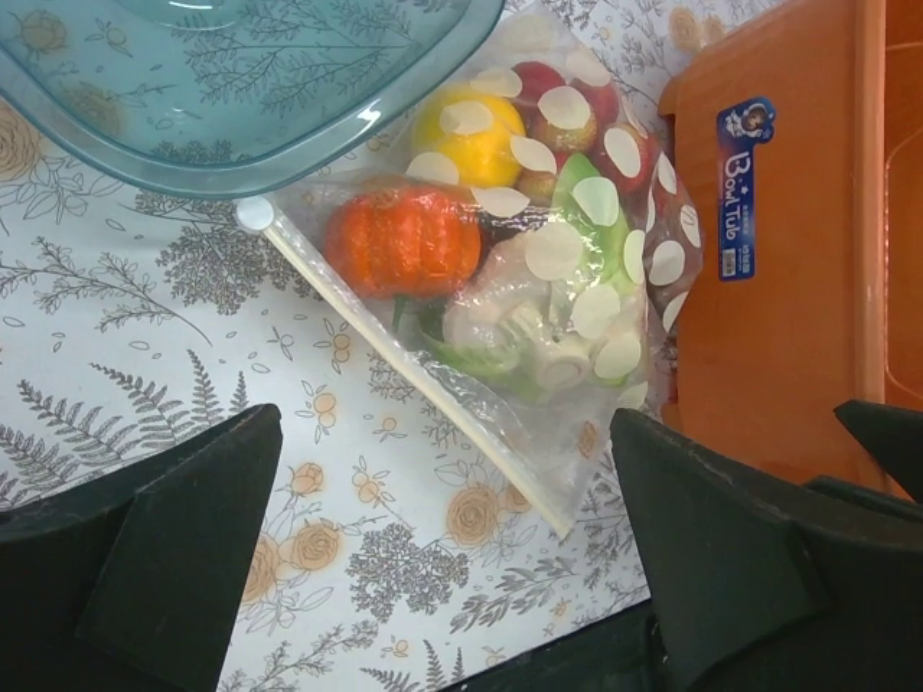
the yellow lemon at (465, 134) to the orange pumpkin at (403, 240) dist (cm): 6.9
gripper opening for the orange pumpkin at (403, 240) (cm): 5.3
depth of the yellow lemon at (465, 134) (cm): 28.7
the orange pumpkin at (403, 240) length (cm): 7.7
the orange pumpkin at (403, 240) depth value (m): 0.265
